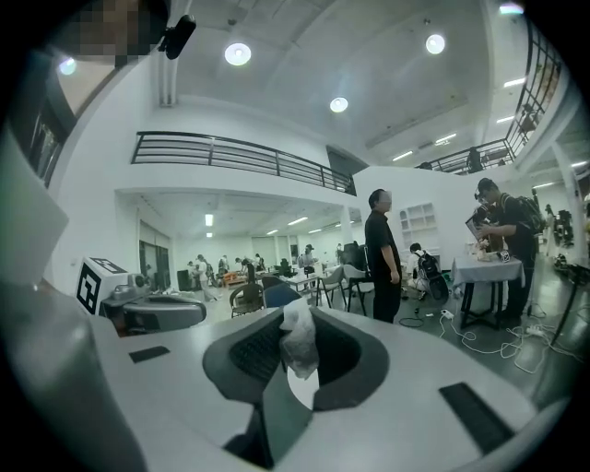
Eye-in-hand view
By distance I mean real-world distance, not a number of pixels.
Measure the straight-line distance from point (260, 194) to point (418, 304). around 13.2 feet
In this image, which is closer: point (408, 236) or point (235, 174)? point (235, 174)
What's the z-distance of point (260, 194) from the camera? around 10.2 feet
